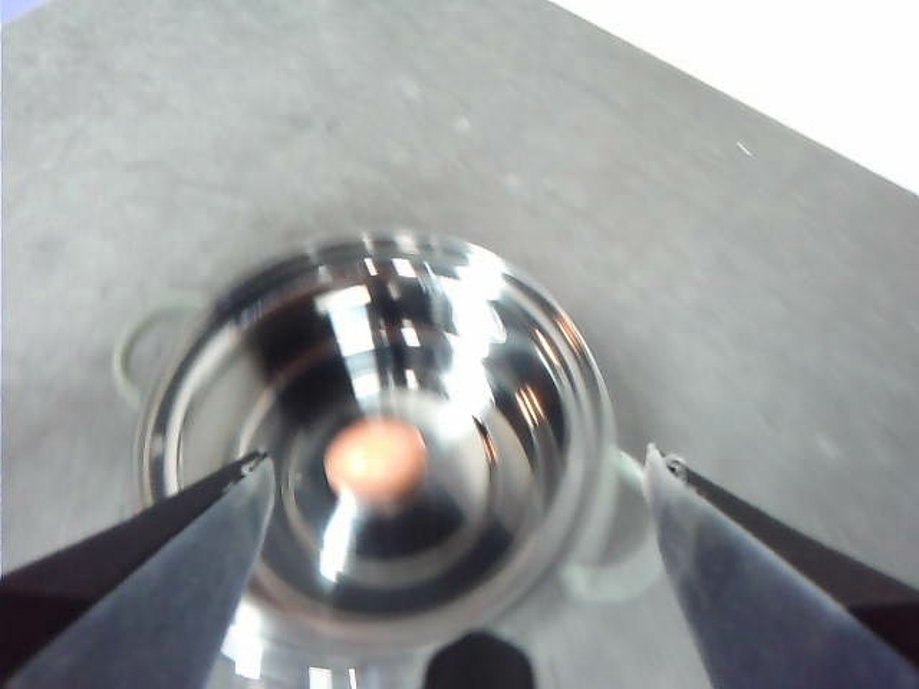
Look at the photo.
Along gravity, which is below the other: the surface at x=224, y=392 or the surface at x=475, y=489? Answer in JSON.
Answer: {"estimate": "surface at x=475, y=489"}
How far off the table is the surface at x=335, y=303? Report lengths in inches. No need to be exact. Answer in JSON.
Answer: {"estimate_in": 5}
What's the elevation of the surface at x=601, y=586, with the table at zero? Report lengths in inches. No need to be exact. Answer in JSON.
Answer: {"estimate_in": 0}
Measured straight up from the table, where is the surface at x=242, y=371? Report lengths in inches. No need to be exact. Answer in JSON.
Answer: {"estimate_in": 4}
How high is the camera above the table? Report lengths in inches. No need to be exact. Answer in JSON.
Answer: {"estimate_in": 17}
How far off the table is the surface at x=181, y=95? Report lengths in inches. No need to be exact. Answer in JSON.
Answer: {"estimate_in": 0}
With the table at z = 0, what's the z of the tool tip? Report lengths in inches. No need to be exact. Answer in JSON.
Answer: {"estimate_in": 12}
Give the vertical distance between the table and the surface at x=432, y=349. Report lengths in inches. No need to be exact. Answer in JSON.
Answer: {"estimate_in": 3}
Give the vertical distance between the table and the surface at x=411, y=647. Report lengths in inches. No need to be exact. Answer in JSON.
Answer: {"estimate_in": 5}
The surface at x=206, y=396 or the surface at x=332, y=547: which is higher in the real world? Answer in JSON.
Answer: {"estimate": "surface at x=206, y=396"}
